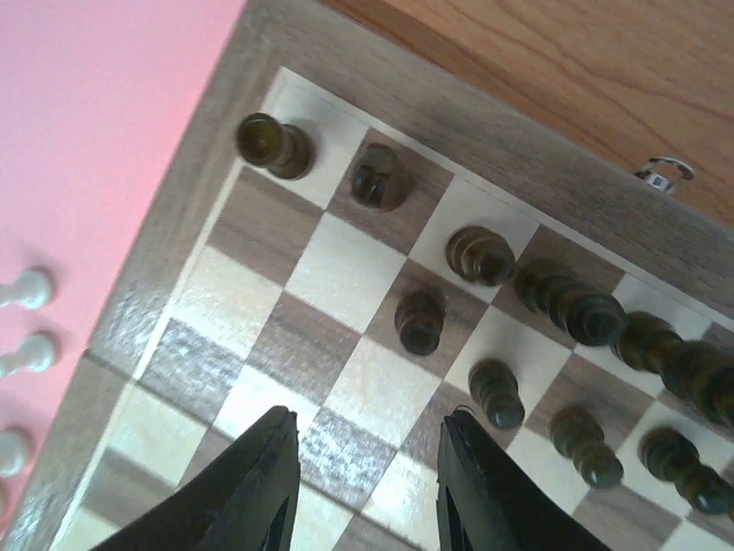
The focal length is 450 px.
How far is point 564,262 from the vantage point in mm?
140

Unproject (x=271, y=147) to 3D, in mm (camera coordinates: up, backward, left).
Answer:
(32, -114, 25)

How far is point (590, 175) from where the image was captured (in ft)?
0.444

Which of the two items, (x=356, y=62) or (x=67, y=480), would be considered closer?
(x=356, y=62)

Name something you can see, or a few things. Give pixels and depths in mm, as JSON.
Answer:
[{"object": "metal clasp", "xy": [662, 172], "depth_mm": 150}]

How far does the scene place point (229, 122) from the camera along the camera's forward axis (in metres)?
0.145

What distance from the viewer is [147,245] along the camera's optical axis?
15.4cm

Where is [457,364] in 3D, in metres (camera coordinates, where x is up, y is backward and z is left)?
(-0.030, -0.148, -0.029)

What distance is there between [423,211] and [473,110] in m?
0.034

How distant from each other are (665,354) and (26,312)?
0.233 m

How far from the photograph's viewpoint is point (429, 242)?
14.4cm

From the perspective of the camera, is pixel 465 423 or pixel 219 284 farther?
pixel 219 284

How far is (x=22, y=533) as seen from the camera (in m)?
0.178

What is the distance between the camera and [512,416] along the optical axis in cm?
12.0

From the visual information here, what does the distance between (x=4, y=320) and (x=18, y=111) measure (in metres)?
0.087

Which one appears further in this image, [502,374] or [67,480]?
[67,480]

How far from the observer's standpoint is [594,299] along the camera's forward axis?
98 mm

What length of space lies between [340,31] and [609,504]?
0.177 meters
